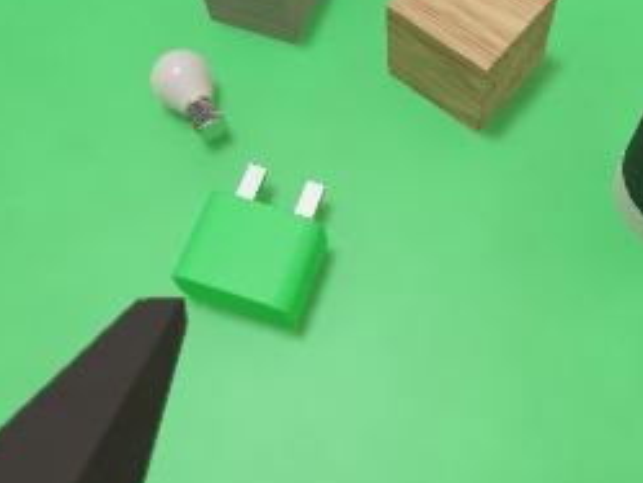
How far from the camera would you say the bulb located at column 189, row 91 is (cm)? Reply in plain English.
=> Looks like 30.8 cm.
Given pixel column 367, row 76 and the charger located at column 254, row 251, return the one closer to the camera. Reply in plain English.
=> Going with the charger located at column 254, row 251.
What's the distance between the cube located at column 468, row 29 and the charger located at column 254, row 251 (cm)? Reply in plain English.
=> ~10.4 cm
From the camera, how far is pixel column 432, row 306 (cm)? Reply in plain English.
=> I'd estimate 28.8 cm.
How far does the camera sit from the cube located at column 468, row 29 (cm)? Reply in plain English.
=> Depth: 27.7 cm.
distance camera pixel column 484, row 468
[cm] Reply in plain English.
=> It's about 26.8 cm away.
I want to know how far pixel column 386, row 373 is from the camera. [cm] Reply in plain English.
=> Pixel column 386, row 373 sits about 28.2 cm away.
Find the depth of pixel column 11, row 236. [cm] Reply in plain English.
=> Roughly 31.4 cm from the viewpoint.
